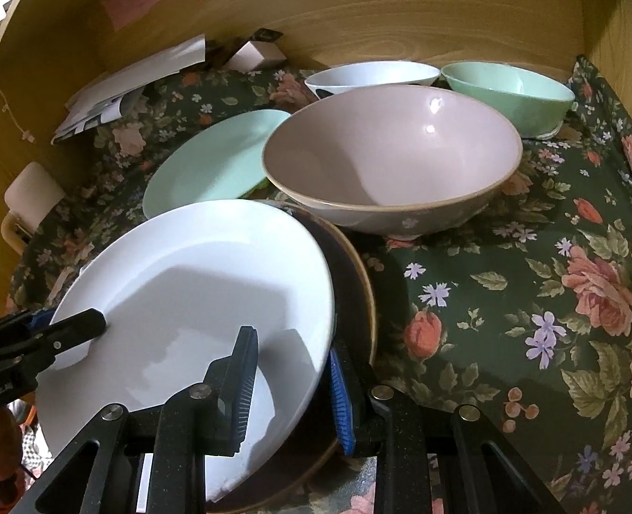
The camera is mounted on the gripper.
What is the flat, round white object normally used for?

Serving or eating food

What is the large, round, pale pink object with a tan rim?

It is a bowl.

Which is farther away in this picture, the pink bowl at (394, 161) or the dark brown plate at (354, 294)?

the pink bowl

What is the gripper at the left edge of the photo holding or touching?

The white plate

